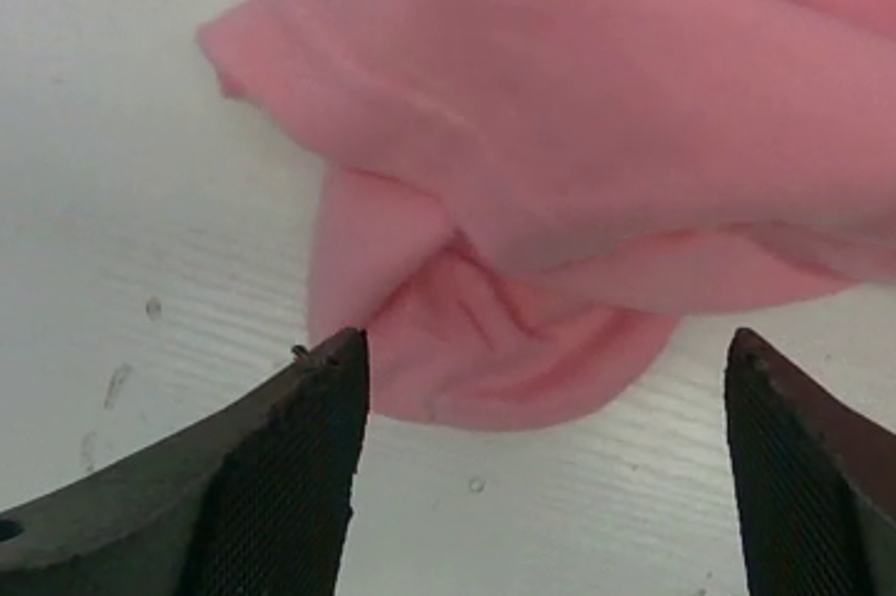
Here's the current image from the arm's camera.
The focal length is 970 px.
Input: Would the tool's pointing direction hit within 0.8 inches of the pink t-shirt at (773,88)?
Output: No.
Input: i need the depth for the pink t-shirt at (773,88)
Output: 7.4 inches from the camera.
